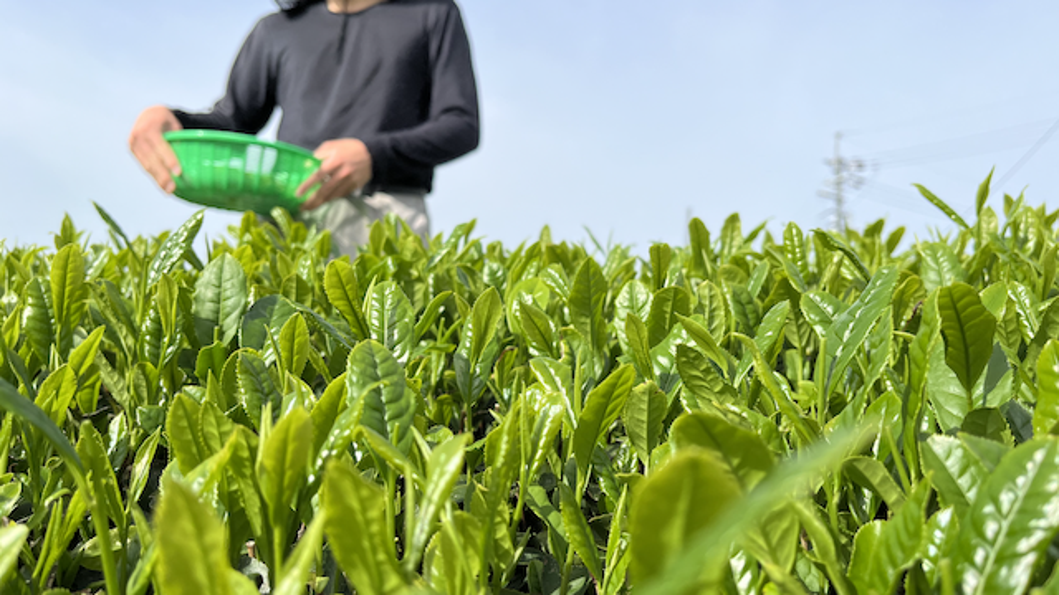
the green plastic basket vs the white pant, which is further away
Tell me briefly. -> The white pant is farther.
